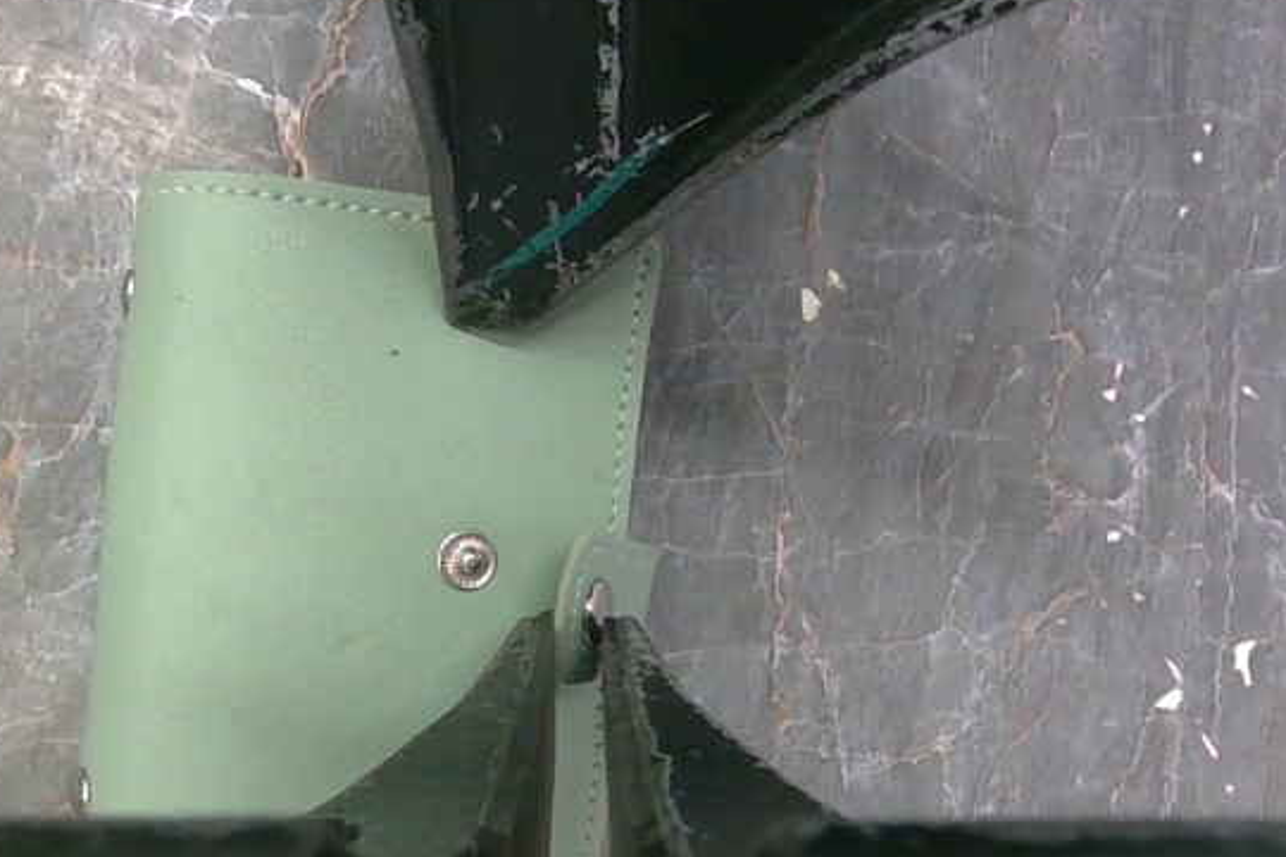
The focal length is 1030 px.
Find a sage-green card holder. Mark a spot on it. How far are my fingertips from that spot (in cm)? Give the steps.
Where the fingertips would meet: at (576, 636), depth ~ 15.0 cm
Sage-green card holder: at (344, 432), depth ~ 15.2 cm
Ahead = object depth - fingertip depth = 15.2 - 15.0 = 0.2 cm
Right of the fingertips ~ -3.4 cm
Down from the fingertips ~ -3.0 cm
Distance = sqrt(ahead**2 + right**2 + down**2) = sqrt(0.2**2 + (-3.4)**2 + (-3.0)**2) = 4.5 cm
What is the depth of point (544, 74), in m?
0.118
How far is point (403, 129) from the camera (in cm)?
17.1
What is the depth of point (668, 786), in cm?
8.4
